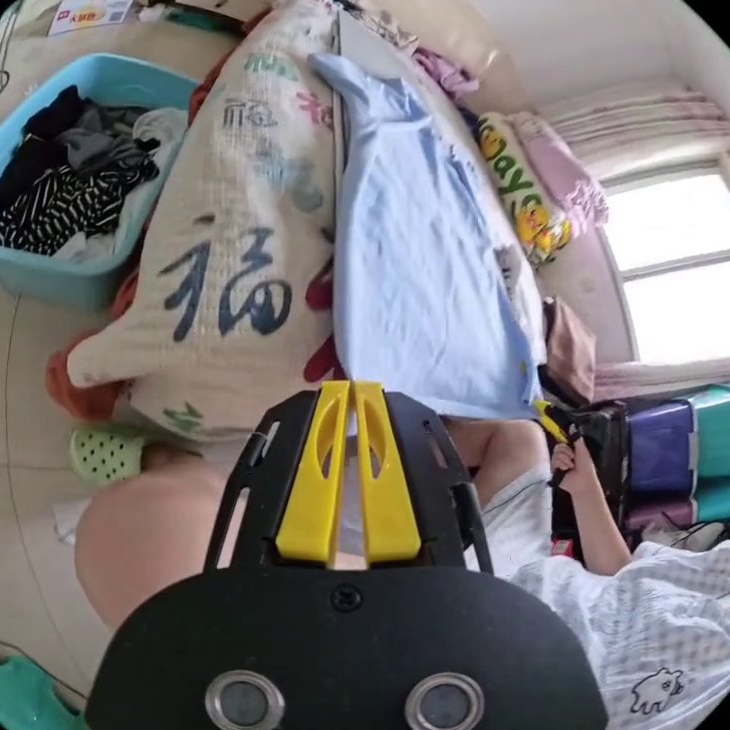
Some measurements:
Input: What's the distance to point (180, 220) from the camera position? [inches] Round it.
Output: 7 inches
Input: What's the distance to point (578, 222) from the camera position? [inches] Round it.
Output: 49 inches
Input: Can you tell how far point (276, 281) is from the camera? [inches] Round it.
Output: 8 inches
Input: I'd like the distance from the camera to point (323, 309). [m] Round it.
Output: 0.23 meters
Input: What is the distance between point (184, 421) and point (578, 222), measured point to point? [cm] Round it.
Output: 195 centimeters
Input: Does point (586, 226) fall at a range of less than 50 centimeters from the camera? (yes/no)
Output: no
